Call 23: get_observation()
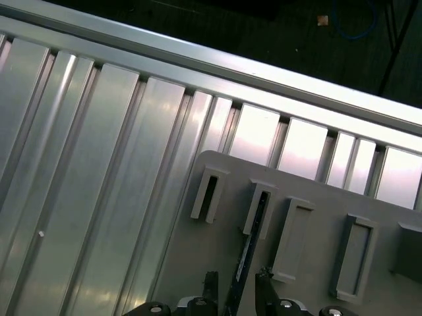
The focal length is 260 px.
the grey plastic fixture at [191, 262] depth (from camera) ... 192 mm
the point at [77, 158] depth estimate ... 200 mm
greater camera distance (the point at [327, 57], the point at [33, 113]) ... The point at [327, 57]
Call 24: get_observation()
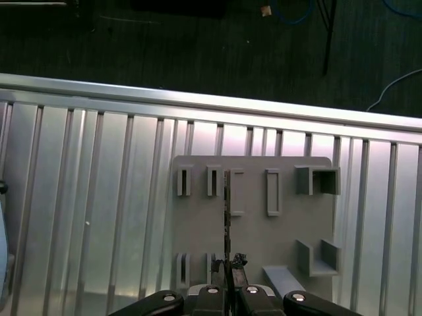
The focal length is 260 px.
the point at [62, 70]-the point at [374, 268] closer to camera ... The point at [374, 268]
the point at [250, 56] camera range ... 1172 mm
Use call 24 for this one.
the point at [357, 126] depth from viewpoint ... 354 mm
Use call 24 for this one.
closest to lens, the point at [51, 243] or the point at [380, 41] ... The point at [51, 243]
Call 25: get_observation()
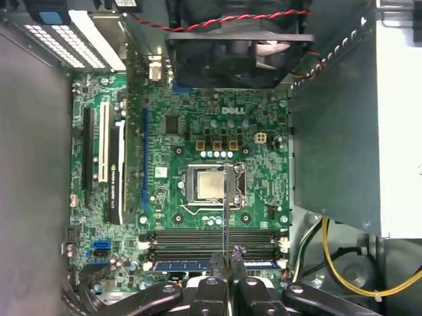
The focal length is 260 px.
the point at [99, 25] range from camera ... 199 mm
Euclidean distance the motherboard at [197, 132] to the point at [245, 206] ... 99 mm
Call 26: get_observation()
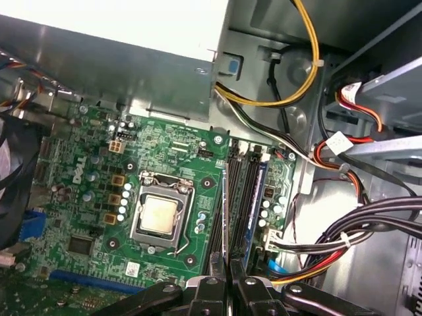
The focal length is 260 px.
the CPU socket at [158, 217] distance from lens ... 242 mm
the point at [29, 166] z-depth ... 195 mm
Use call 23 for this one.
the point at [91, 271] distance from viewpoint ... 197 mm
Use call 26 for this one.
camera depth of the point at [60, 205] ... 246 mm
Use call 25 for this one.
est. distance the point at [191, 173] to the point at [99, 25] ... 161 mm
